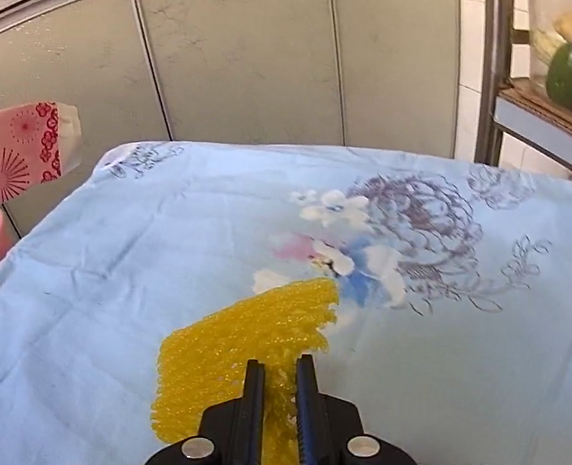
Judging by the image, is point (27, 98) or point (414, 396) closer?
point (414, 396)

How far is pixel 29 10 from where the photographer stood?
0.542 m

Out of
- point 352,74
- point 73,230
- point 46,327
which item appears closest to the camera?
point 46,327

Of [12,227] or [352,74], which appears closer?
[12,227]

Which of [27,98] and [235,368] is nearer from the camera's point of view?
[235,368]

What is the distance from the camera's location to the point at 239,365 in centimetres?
12.2

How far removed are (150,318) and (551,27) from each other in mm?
504

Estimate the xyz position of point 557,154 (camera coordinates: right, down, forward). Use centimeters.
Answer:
(30.8, -9.5, 37.8)

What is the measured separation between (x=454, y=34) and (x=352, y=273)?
944 mm

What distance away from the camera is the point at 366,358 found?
20.8cm

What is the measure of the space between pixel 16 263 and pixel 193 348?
0.274 m

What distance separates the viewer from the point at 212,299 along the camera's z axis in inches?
10.14

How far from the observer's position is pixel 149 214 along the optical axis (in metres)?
0.347

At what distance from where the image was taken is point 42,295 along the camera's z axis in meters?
0.277

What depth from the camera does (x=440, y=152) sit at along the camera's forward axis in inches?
43.85

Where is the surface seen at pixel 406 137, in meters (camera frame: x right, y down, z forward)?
(0.324, -0.260, 1.036)

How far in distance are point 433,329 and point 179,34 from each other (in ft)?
2.320

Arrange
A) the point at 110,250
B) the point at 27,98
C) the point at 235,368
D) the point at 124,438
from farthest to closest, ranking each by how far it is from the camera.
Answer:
the point at 27,98 → the point at 110,250 → the point at 124,438 → the point at 235,368

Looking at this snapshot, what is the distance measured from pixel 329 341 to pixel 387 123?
0.873m

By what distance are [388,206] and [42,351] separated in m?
0.280

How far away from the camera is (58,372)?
217 millimetres

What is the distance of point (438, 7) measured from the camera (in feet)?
2.788

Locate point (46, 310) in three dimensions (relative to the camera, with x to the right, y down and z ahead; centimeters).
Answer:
(-18.2, 5.6, 26.3)
